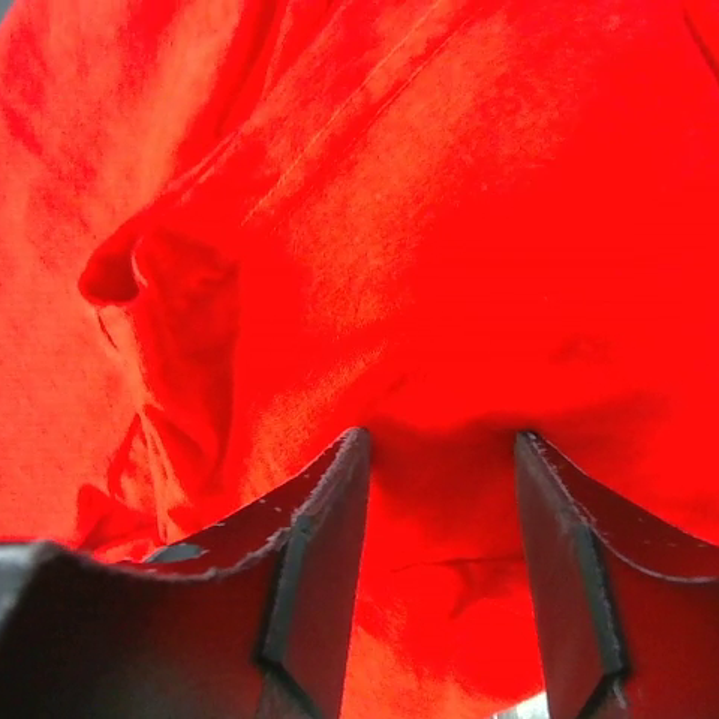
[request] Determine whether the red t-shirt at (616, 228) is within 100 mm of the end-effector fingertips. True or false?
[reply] true
